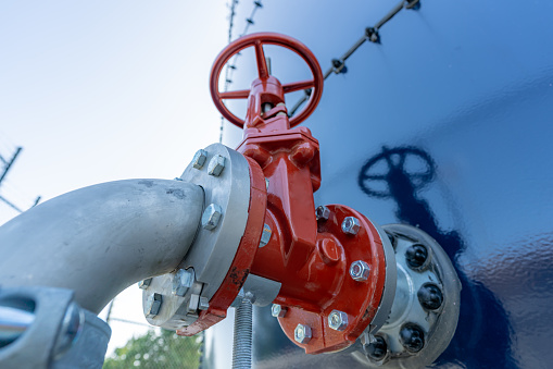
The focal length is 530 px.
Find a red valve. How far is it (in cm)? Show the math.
Position in the image: (294, 220)
Endpoints: (249, 35), (331, 351)
Size in the image = √((331 − 249)² + (351 − 35)²) = 326 px
Real size ≈ 57.8 cm
Depth = focal length × real size ÷ size in the image = 530 × 57.8 ÷ 326 = 94.0 cm
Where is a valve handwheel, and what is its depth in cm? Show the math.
Position in the image: (265, 73)
Endpoints: (211, 73), (322, 73)
Size in the image = 322 − 211 = 111 px
Real size ≈ 24.6 cm
Depth = focal length × real size ÷ size in the image = 530 × 24.6 ÷ 111 = 117.5 cm
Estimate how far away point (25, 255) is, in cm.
62.1
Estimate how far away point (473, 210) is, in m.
1.001
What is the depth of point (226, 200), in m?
0.785
